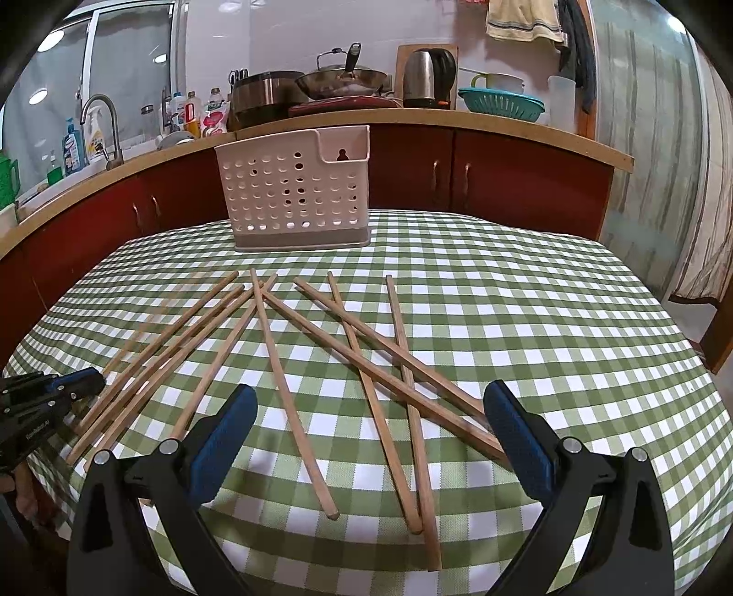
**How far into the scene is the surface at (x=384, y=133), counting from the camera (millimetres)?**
Approximately 565mm.

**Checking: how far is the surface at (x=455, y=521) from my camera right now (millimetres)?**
The surface at (x=455, y=521) sits about 100mm away.

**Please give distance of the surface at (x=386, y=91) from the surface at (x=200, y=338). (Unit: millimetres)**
It's about 1147mm.

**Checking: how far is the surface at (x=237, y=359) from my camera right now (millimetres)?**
Around 189mm.

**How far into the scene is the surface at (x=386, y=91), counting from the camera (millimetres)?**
I'd estimate 882mm.

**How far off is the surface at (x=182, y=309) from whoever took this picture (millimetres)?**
243mm.

